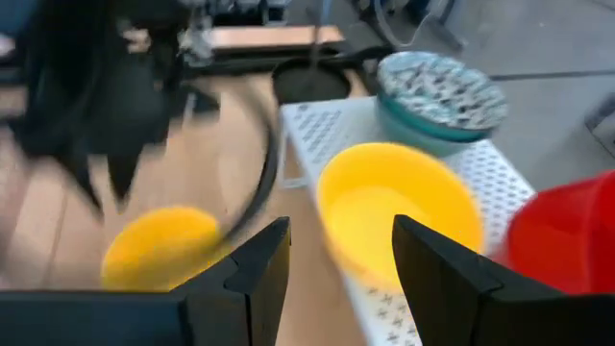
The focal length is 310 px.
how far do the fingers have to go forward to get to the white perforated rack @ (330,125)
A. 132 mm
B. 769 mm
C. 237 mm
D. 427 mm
C. 237 mm

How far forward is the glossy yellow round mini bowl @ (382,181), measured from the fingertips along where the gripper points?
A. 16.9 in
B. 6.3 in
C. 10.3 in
B. 6.3 in

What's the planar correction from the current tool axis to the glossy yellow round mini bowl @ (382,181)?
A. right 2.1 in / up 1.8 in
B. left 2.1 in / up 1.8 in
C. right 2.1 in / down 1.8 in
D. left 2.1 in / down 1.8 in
C. right 2.1 in / down 1.8 in

